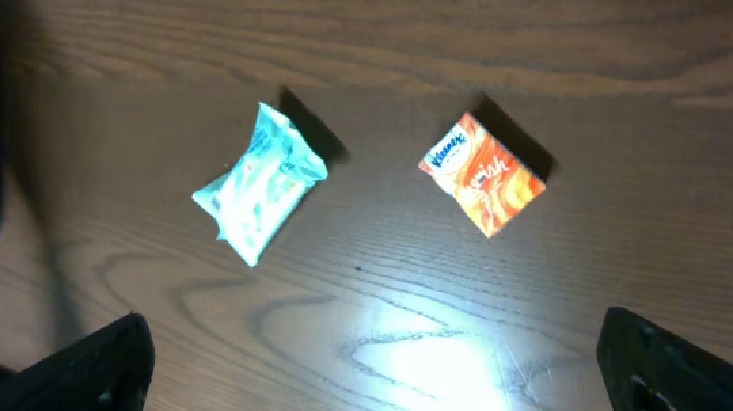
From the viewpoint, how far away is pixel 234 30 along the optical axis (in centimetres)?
39.4

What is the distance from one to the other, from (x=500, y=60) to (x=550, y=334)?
0.200 m

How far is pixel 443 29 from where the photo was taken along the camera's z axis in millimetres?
324

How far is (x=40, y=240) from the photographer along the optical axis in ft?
1.731

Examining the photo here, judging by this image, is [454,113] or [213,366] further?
[213,366]

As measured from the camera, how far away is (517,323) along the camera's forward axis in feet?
1.072

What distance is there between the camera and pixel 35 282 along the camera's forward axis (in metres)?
0.538

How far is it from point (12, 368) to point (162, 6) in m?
0.504

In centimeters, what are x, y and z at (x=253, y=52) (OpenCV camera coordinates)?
(-10.1, -13.7, 38.8)

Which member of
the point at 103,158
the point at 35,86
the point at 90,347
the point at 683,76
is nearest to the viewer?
the point at 90,347

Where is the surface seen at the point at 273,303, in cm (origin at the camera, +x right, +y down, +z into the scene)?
(-8.5, 8.9, 40.7)

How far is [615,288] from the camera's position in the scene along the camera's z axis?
0.300 metres

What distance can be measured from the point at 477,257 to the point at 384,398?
14.7 centimetres

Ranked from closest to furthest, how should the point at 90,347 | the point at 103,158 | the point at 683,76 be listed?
the point at 90,347, the point at 683,76, the point at 103,158

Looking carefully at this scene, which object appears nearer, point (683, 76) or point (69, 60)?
point (683, 76)

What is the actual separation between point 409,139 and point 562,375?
206 millimetres

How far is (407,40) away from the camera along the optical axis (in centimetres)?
33.5

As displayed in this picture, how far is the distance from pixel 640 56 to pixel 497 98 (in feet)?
0.302

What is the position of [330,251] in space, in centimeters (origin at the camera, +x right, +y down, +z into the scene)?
(-3.1, 3.9, 37.9)

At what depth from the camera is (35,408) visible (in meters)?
0.065

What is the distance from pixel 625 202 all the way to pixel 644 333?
244mm

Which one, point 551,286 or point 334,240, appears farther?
point 334,240

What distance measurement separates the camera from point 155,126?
0.440 m
